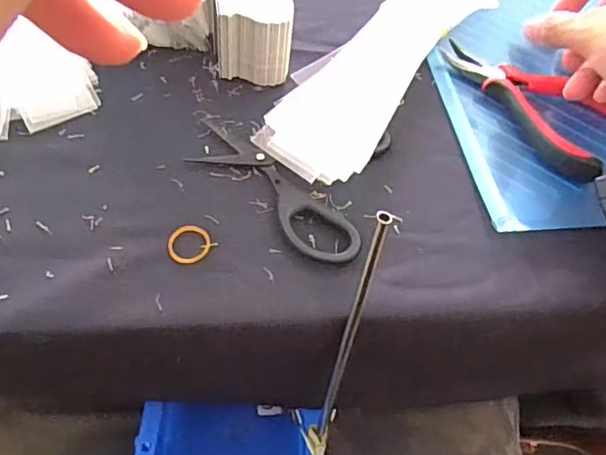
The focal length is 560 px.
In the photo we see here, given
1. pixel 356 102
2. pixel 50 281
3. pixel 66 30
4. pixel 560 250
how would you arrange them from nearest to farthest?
pixel 66 30, pixel 50 281, pixel 560 250, pixel 356 102

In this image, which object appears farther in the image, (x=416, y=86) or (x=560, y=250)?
(x=416, y=86)

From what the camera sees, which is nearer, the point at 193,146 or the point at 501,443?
the point at 193,146

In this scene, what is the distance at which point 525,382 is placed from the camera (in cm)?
44.2

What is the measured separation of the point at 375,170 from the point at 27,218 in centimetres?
18.7

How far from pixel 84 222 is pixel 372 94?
0.590 feet

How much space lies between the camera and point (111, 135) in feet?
1.029

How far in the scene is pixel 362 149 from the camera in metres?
0.304

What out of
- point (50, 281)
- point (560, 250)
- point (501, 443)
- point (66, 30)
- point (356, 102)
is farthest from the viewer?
point (501, 443)

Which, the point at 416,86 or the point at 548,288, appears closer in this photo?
the point at 548,288

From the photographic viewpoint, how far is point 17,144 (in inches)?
12.03

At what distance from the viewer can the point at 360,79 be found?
0.343 metres

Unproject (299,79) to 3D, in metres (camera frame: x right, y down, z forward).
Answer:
(-0.003, -0.091, 0.342)

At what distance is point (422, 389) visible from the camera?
0.442 m

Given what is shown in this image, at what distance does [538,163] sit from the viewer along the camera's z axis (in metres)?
0.328

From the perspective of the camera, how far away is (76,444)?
41.5 cm

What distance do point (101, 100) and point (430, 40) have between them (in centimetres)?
21.3

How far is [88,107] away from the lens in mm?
323

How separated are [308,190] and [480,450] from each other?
0.873 ft

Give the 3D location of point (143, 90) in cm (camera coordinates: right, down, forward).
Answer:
(-9.6, -8.3, 33.2)

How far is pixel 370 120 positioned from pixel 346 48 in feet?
0.218

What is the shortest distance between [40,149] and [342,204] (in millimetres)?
171

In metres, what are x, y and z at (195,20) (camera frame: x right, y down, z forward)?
(-0.067, -0.129, 0.343)
